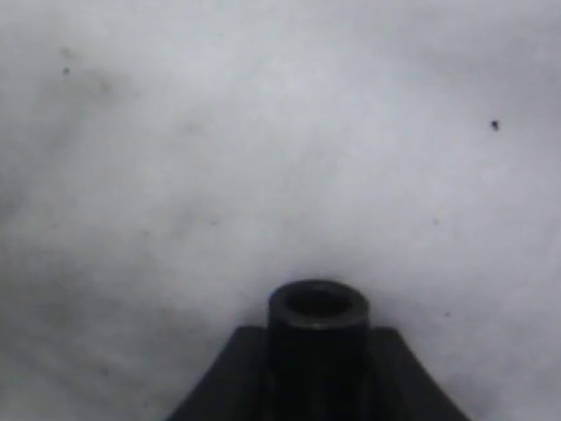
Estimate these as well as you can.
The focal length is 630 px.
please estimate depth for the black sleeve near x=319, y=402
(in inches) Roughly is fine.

4 in

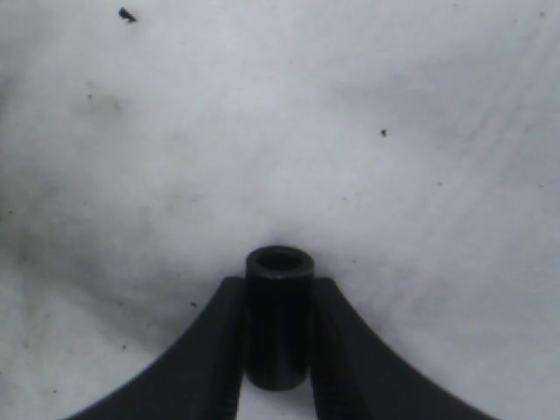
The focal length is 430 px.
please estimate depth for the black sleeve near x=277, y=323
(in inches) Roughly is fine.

4 in

